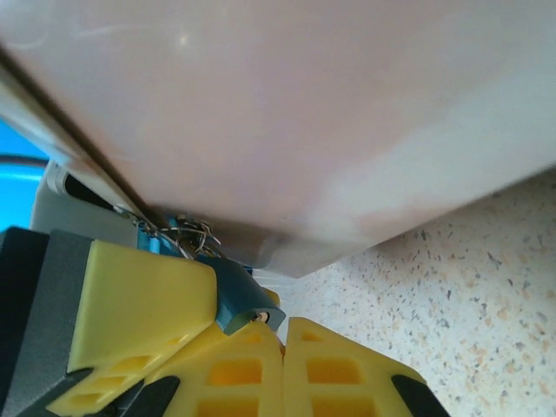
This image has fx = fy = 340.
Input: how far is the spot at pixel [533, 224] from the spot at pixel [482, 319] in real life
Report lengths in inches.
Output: Best guess: 1.5 in.
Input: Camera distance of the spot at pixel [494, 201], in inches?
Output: It's about 4.6 in away.
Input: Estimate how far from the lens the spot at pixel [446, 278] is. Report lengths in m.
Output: Roughly 0.137 m.
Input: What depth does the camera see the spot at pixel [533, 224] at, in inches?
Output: The spot at pixel [533, 224] sits about 4.0 in away.
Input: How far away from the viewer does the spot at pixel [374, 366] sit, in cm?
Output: About 6.6 cm from the camera.
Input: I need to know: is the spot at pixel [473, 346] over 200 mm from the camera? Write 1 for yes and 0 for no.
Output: 0
